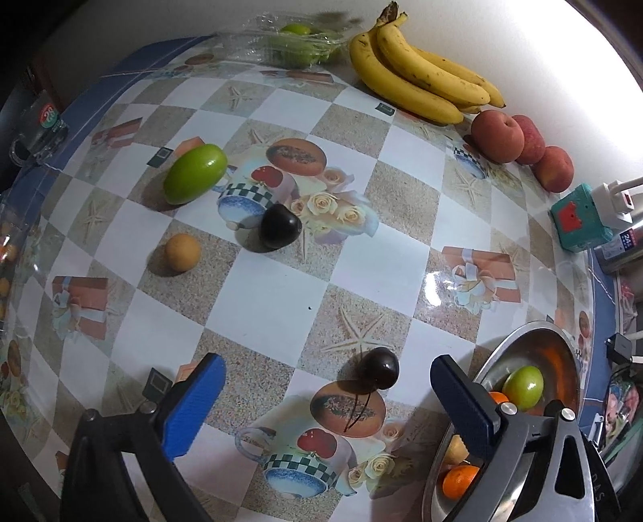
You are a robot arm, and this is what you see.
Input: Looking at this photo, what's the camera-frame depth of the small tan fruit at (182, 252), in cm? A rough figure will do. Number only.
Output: 14
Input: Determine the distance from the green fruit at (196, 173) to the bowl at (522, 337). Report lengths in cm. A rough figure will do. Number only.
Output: 29
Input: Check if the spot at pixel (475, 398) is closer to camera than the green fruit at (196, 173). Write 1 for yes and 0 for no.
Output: 1
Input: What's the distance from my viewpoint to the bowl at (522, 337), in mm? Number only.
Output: 155
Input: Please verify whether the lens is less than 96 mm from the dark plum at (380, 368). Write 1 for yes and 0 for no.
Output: 0
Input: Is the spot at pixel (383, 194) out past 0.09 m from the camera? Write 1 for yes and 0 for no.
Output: 1
